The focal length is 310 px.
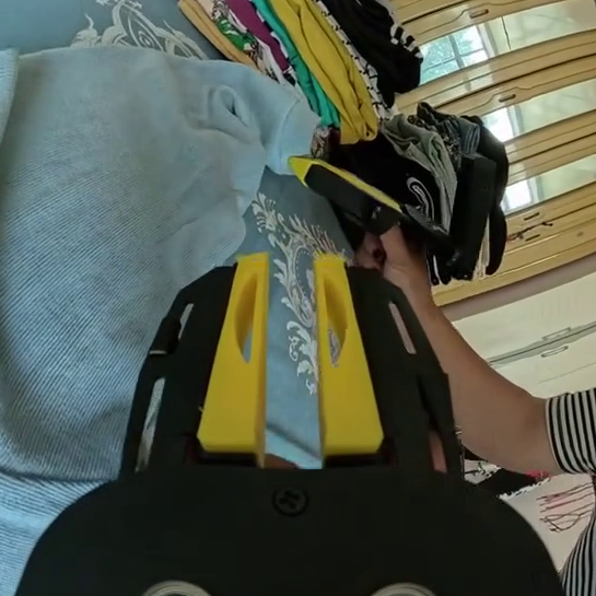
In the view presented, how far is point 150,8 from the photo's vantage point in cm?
25.7

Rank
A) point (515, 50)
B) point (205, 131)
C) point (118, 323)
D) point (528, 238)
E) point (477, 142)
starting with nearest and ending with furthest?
point (118, 323) → point (205, 131) → point (477, 142) → point (515, 50) → point (528, 238)

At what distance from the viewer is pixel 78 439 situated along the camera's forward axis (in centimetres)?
12.8

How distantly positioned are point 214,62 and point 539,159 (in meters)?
1.887

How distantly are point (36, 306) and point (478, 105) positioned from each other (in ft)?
6.151

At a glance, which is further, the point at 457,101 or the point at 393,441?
the point at 457,101

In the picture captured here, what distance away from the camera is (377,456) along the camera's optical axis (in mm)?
66

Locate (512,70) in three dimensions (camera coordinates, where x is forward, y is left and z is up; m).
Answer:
(1.054, -1.108, 1.121)

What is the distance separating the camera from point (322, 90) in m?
0.374

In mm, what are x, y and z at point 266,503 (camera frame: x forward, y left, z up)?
(50, 6, -38)

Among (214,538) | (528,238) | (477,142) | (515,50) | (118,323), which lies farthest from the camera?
(528,238)

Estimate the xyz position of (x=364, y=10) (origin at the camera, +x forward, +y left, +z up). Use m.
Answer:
(0.322, -0.103, 0.422)

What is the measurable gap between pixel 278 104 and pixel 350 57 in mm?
151

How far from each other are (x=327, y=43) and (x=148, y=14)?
24.7cm

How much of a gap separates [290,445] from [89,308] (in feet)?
0.766

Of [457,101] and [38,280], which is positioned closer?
[38,280]

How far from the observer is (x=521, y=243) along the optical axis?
5.413 ft

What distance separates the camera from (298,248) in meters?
0.441

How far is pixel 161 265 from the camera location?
0.700 ft

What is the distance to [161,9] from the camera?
278 millimetres

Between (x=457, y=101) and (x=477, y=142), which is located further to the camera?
(x=457, y=101)

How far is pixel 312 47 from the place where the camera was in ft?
1.097

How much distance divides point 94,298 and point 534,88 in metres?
1.958
